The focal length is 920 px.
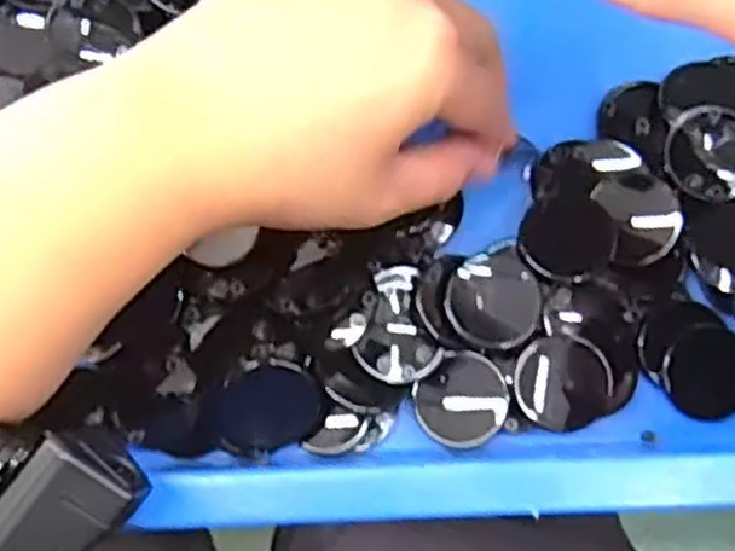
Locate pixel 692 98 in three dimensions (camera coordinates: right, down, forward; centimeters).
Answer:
(13.5, -7.4, 37.9)

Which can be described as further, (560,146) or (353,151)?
(560,146)

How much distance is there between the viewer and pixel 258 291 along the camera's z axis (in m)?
0.362

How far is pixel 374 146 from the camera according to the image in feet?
0.933

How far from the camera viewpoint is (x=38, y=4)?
390 mm

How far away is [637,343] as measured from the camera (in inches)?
14.28

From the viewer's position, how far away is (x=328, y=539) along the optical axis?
525 millimetres

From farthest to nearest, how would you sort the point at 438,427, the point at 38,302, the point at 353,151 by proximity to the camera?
the point at 438,427
the point at 353,151
the point at 38,302

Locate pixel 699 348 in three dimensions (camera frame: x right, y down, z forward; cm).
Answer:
(13.1, 2.9, 36.0)

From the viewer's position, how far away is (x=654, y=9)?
0.752 ft

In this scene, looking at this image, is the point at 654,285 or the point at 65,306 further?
the point at 654,285

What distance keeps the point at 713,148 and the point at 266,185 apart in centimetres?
23.5

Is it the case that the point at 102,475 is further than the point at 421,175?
No

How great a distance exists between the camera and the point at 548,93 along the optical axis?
1.275ft

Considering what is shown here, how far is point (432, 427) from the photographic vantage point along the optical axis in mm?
359

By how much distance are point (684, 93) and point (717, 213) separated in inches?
2.07

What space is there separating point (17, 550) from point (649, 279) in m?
0.252

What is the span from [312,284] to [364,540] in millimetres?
188

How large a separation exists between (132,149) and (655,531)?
96.1 centimetres

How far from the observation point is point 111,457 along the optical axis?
10.70 inches

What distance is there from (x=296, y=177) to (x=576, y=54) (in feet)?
0.568

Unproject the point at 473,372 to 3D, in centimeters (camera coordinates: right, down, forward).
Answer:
(4.1, 3.8, 35.8)

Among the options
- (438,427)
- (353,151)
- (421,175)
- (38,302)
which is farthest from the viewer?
(438,427)
